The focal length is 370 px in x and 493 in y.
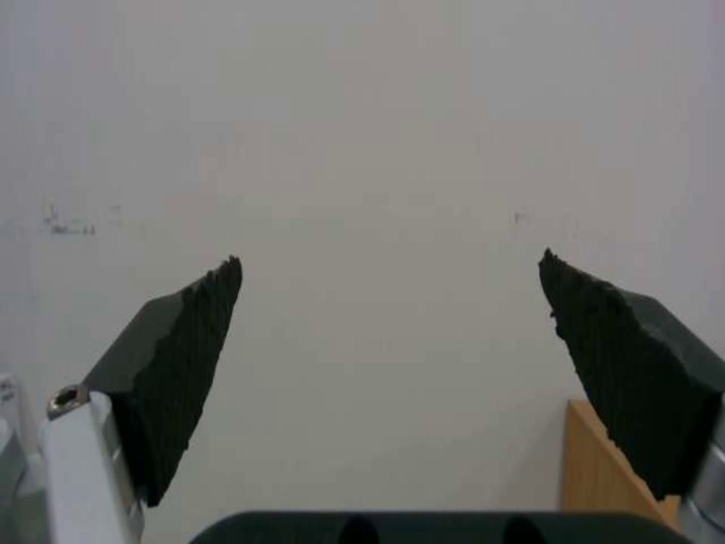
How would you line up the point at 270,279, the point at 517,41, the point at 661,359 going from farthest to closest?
the point at 270,279 → the point at 517,41 → the point at 661,359

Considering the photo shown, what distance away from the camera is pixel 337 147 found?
68.8 centimetres

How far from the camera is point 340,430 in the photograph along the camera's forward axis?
2.420ft

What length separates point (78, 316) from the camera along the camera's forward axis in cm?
80.8

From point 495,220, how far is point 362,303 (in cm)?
26.9

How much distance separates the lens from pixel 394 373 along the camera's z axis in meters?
0.710

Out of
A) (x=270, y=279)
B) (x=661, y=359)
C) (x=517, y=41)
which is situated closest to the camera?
(x=661, y=359)

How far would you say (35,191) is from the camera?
79.9 cm

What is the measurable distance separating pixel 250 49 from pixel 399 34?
28.5 centimetres

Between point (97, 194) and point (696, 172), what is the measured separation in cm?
112.4

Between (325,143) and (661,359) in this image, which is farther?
(325,143)

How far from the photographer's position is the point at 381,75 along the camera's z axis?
66.5 cm

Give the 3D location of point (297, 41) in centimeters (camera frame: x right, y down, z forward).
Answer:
(-12.0, -32.4, 68.4)

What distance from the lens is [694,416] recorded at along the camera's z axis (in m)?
0.073

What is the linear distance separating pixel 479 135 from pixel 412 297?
0.813 ft

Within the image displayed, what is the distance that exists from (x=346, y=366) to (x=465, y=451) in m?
0.261

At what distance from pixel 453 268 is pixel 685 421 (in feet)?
1.995

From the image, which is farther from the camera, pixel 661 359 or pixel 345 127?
pixel 345 127

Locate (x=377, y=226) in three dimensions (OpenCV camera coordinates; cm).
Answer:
(2.9, -6.5, 68.9)

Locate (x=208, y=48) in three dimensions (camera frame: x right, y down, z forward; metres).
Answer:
(-0.297, -0.327, 0.713)

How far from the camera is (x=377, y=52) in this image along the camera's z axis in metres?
0.662

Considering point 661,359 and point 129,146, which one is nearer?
point 661,359

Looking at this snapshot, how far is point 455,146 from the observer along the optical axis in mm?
653
